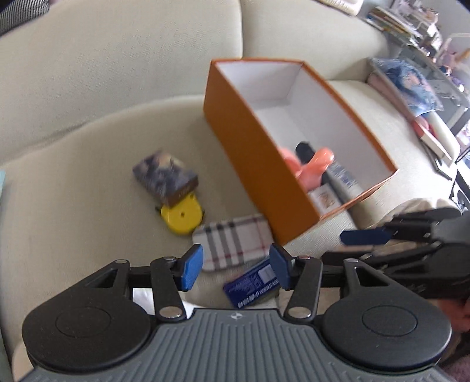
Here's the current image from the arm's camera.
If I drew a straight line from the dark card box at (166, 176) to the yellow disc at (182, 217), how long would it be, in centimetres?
Taking depth into account, the dark card box at (166, 176) and the yellow disc at (182, 217) are 6.0 cm apart.
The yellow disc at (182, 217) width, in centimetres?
To fit around the yellow disc at (182, 217), the fingers should spread 5.3 cm.
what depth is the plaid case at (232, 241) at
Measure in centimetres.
From the viewpoint of this photo, the plaid case at (232, 241) is 28.4 cm away.
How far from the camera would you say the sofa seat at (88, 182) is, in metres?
From where the picture was taken, the sofa seat at (88, 182) is about 0.293 m away.
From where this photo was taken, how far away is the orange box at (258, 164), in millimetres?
The orange box at (258, 164) is at a depth of 288 mm.
